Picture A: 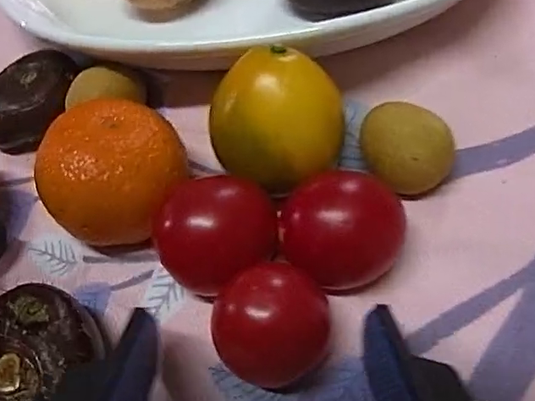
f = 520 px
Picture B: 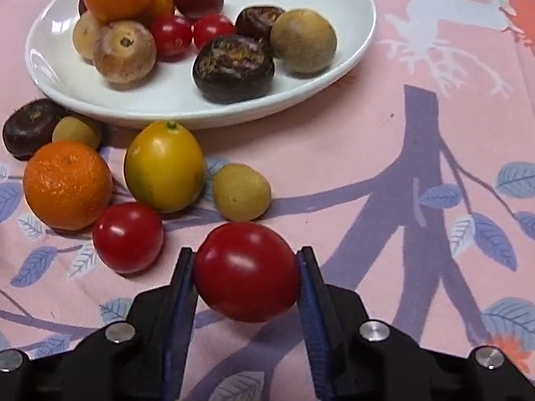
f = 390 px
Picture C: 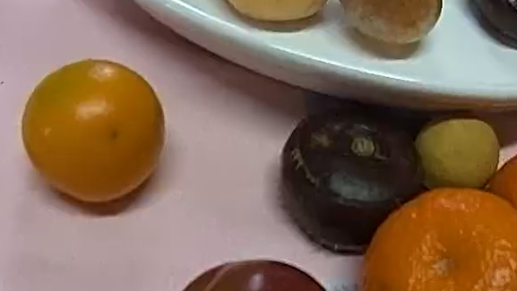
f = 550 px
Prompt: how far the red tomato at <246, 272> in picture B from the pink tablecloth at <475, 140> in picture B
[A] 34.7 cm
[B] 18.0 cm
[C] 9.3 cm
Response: B

